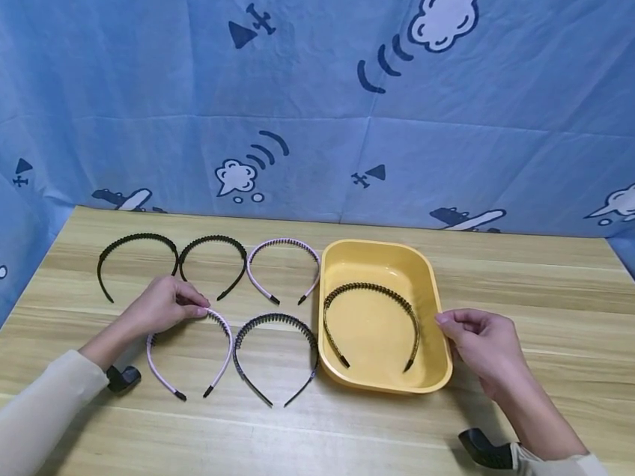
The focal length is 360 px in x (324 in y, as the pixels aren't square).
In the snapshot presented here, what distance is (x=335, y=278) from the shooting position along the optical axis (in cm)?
60.1

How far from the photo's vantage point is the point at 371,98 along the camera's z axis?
1.682 feet

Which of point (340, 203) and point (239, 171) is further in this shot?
point (340, 203)

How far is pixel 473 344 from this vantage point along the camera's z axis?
454mm

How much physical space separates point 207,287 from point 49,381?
0.268m

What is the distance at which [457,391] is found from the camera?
0.529 metres

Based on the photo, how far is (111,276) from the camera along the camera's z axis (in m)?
0.566

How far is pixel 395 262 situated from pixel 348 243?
3.23 inches

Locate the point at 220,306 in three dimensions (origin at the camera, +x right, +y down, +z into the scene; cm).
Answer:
(-15.2, 12.1, 55.1)

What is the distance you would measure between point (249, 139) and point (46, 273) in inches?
16.97

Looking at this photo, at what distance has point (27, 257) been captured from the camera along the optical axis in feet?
1.813

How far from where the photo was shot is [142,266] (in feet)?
1.915

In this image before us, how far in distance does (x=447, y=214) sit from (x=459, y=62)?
0.289 meters

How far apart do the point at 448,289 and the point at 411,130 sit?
28.8 cm

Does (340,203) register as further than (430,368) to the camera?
Yes

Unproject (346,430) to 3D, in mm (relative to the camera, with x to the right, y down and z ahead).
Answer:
(35, 271, 475)

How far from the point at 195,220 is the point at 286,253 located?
0.196m

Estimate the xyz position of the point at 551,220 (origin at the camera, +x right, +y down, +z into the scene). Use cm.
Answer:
(39.7, -3.5, 71.1)

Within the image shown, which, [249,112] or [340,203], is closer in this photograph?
[249,112]

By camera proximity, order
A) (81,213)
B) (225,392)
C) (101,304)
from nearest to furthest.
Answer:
(225,392) → (101,304) → (81,213)

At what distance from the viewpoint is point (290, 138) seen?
553 millimetres

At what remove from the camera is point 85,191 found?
24.14 inches

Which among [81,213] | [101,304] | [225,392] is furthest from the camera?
[81,213]
